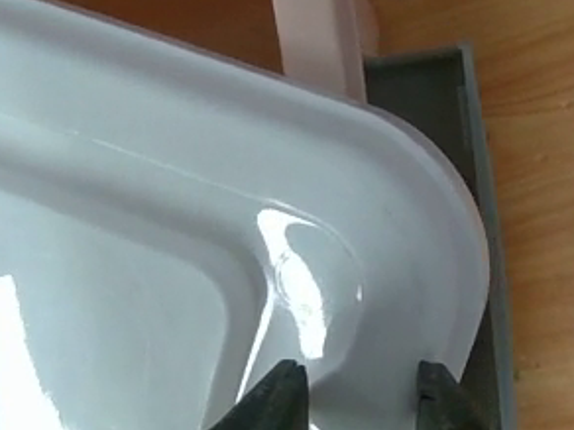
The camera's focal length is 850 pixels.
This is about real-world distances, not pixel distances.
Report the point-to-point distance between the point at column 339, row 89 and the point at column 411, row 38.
The distance is about 14.7 centimeters.
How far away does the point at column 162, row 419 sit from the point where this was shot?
It's 17.1 centimeters away.
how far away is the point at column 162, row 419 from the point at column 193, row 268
roughly 3.2 centimeters
